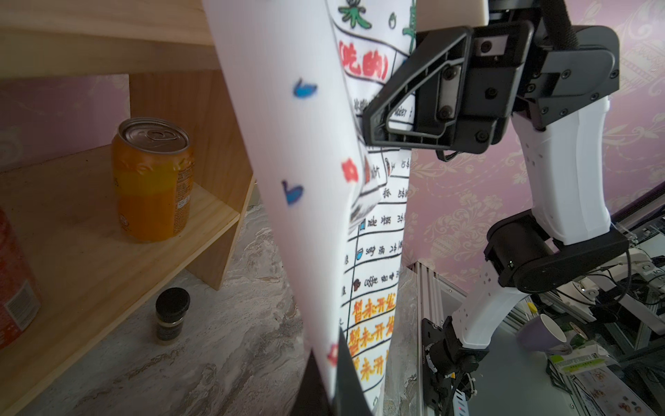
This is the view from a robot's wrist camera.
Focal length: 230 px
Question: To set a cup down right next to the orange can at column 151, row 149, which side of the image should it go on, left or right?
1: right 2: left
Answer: 2

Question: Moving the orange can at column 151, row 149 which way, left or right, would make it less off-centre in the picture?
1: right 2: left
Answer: 1

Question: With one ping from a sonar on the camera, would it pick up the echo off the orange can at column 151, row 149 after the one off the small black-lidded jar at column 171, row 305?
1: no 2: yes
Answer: 1

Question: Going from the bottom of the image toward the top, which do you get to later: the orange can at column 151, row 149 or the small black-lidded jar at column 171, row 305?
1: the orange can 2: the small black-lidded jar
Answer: 1

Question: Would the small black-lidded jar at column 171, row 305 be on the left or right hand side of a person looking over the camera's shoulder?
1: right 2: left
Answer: 2

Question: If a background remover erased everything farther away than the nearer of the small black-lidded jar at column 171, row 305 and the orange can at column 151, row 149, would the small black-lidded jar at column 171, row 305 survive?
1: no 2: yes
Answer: 1

